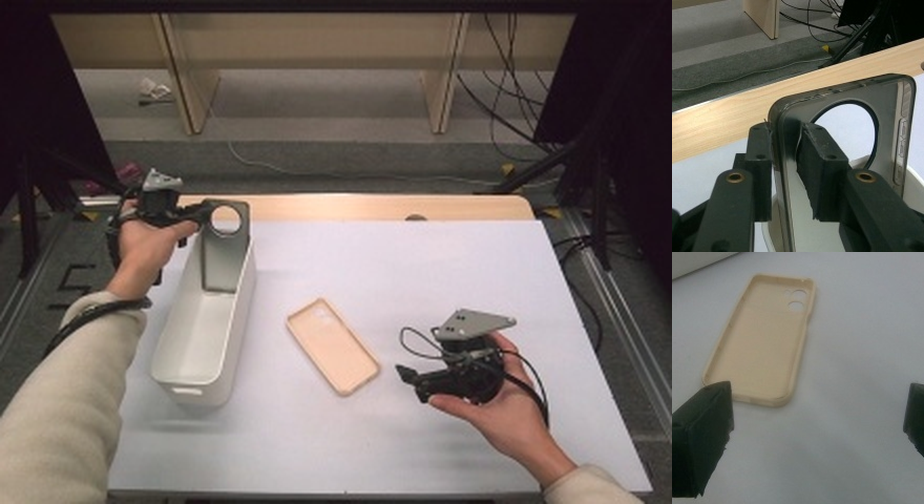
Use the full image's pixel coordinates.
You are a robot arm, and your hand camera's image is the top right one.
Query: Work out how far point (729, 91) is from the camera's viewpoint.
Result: Around 129 centimeters.
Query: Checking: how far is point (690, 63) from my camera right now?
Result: Point (690, 63) sits about 143 centimeters away.
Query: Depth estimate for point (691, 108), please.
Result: It's roughly 32 centimeters from the lens.
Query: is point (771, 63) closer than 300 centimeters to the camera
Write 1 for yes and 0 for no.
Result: 1
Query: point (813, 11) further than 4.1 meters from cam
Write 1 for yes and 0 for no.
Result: 0
